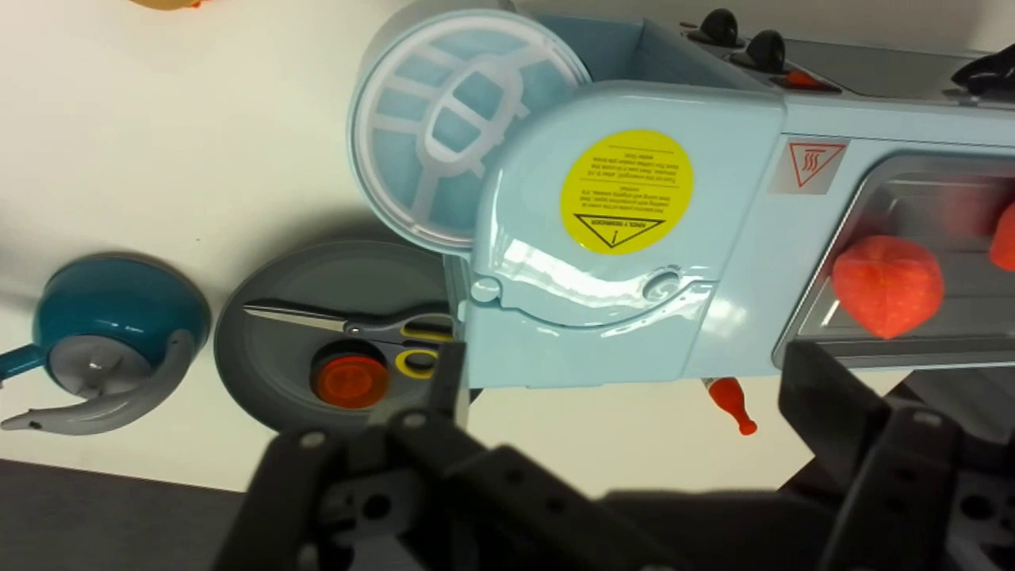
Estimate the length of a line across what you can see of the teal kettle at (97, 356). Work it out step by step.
Actual size ≈ 14.6 cm
Edges: (48, 432), (159, 262)
Apparent size = √((159 − 48)² + (432 − 262)²) = 203 px
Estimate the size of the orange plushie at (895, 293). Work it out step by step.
Actual size ≈ 5.5 cm
Edges: (860, 240), (917, 326)
Apparent size = √((917 − 860)² + (326 − 240)²) = 103 px
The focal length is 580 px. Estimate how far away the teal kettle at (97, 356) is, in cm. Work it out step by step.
Distance = focal length × actual size ÷ apparent size = 580 × 14.6 ÷ 203 = 41.7 cm
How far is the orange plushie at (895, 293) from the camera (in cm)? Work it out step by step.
Distance = focal length × actual size ÷ apparent size = 580 × 5.5 ÷ 103 = 31.0 cm
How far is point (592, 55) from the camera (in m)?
0.39
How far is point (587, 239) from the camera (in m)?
0.29
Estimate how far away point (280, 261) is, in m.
0.48
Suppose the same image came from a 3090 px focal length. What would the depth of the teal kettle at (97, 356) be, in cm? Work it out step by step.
Distance = focal length × actual size ÷ apparent size = 3090 × 14.6 ÷ 203 = 222.2 cm
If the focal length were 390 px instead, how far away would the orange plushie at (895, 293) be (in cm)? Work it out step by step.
Distance = focal length × actual size ÷ apparent size = 390 × 5.5 ÷ 103 = 20.8 cm
